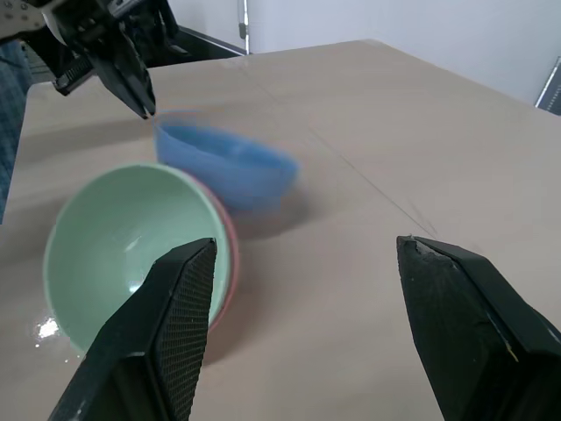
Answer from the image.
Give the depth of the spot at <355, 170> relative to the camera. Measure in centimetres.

about 43.2 centimetres

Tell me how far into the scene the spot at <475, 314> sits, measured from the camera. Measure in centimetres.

about 6.3 centimetres

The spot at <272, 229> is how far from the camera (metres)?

about 0.348 metres

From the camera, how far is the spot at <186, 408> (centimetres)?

about 7.2 centimetres

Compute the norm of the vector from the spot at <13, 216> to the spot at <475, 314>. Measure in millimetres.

about 442 millimetres

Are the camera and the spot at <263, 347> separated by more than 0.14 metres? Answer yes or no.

yes

